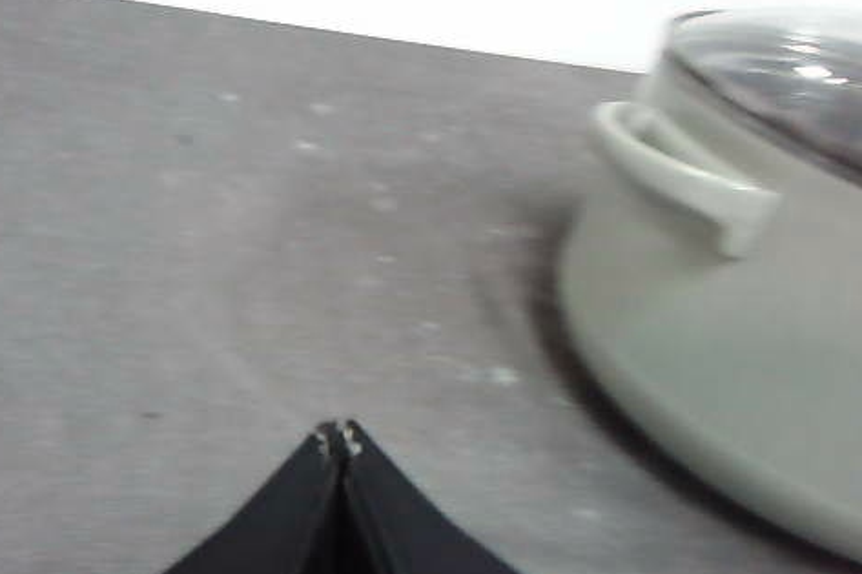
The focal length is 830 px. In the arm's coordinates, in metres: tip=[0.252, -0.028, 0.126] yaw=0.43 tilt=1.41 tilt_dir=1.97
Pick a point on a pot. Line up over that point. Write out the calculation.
Pot: pixel (735, 257)
Spot straight below the gripper: below the image
Offset right in the image ~ 0.140 m
Offset up in the image ~ 0.145 m
Image right, in the arm's axes = (cos(yaw), sin(yaw)) = (cos(0.43), sin(0.43)) = (0.909, 0.417)
Image up, in the arm's axes = (-sin(yaw), cos(yaw)) = (-0.417, 0.909)
Move = offset right * image right + offset up * image up = 0.140 * (0.909, 0.417) + 0.145 * (-0.417, 0.909) = (0.067, 0.190) m
Goal = tip + move = (0.252, -0.028) + (0.067, 0.190) = (0.319, 0.162) m
Length of the move = sqrt(0.067**2 + 0.190**2) = 0.201 m
Lined up before the move (within 0.02 m)? 0.201 >= 0.02, so no
